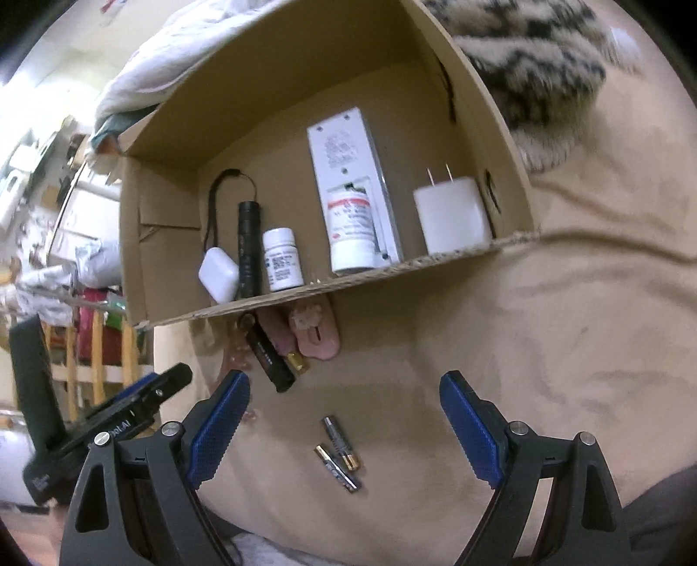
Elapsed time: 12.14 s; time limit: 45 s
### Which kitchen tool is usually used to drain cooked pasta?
A colander

### Along the viewing direction, how far away is the white plug charger at pixel (450,216), in cm?
Roughly 13.9 cm.

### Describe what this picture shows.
A gripper reaches over a tan cloth where batteries and other small things lie near an open cardboard box holding bottles, a charger and other items.

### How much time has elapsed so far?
12.14 s have elapsed.

### Tell me whether point (529,383) is closer to the camera than point (201,97). Return a boolean.
True

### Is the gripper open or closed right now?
The gripper is open, with a wide gap between its two jaws.

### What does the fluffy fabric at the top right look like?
It is a cream or pale fleece with dark, blotchy patterning.

### Quick one: the red-labelled bottle at pixel (350,226) nearer the lens than the black tube at pixel (268,358)? Return a boolean.
True

### Note to self: check how much farther the small white pill bottle at pixel (283,259) is from the camera than the white remote at pixel (344,148). Answer in cm.
Roughly 3.0 cm.

